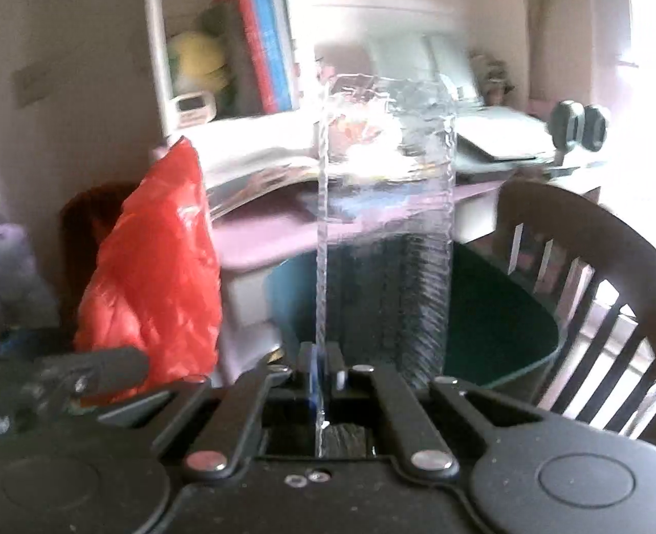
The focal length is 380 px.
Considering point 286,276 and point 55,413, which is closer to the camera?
point 55,413

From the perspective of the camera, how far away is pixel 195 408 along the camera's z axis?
0.073 m

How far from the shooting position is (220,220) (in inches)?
18.12

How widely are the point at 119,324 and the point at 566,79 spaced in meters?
1.330

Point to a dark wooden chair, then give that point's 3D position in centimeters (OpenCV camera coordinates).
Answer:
(610, 272), at (32.0, 0.7, 34.6)

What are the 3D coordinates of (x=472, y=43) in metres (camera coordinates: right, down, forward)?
(0.486, -0.743, 1.052)

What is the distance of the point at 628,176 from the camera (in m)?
0.963

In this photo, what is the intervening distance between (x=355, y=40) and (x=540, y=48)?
0.647 metres

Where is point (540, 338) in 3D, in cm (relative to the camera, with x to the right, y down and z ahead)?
(18.4, 6.2, 29.1)

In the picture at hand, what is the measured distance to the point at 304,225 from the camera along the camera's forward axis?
0.444 meters

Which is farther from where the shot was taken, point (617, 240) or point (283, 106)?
point (283, 106)

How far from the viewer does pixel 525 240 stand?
518 millimetres

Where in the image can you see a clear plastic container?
(385, 231)

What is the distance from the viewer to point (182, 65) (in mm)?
613

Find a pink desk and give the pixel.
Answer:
(267, 236)

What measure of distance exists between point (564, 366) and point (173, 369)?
19.31 inches

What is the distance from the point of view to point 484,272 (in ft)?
1.205

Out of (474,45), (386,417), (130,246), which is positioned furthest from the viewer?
(474,45)

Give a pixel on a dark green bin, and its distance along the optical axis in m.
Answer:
[497, 318], 0.351 m

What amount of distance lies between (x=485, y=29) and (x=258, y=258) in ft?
3.901

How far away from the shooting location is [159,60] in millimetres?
550
